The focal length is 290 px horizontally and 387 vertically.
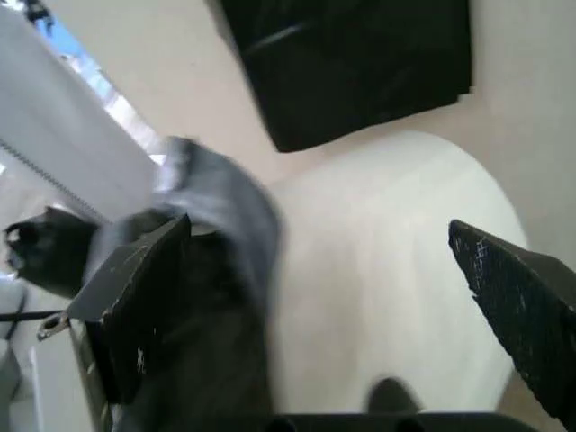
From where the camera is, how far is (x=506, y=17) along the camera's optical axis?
255 millimetres

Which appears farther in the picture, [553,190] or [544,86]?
[553,190]

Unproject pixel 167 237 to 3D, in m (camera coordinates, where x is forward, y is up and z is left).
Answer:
(0.101, -0.005, 0.040)

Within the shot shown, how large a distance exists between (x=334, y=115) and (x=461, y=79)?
0.128 metres

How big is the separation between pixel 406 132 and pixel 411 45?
0.421 ft

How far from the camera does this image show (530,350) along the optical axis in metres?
0.079

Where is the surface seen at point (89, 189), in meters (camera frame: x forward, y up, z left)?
(1.128, 0.078, 0.749)

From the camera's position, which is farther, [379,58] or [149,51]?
[149,51]

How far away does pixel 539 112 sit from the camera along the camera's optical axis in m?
0.300

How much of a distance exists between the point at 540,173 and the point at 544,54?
0.135 metres

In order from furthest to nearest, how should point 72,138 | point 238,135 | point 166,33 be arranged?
point 72,138 > point 238,135 > point 166,33

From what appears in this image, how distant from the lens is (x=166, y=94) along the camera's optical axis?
0.593m

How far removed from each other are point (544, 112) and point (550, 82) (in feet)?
0.101

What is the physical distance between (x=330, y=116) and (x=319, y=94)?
26 mm

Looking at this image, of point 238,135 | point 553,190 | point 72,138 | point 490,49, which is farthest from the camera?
point 72,138

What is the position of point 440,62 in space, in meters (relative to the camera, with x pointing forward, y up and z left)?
(0.271, 0.108, -0.149)

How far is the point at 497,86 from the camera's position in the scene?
0.983 feet

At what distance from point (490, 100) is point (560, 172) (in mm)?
117

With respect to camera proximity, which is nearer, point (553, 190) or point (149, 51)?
point (553, 190)

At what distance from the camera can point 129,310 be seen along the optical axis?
0.251 ft

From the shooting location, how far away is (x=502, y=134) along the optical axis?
335 millimetres

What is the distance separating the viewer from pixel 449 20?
9.75 inches

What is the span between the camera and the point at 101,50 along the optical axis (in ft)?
1.908
